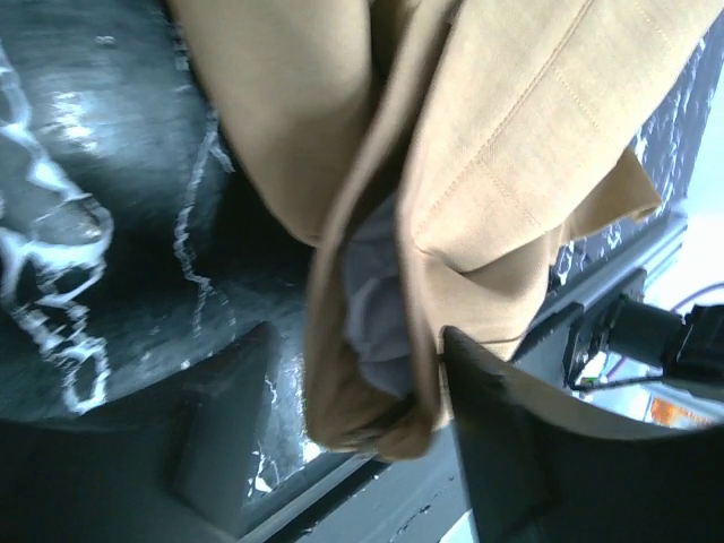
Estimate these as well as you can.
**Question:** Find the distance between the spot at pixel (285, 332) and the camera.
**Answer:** about 18.0 cm

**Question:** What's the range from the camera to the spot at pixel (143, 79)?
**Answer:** about 11.9 cm

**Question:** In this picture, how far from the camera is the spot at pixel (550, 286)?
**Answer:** about 36.2 cm

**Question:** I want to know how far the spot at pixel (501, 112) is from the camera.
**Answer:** about 12.9 cm

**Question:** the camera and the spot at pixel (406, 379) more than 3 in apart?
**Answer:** yes

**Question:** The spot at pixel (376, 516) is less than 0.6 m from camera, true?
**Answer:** yes

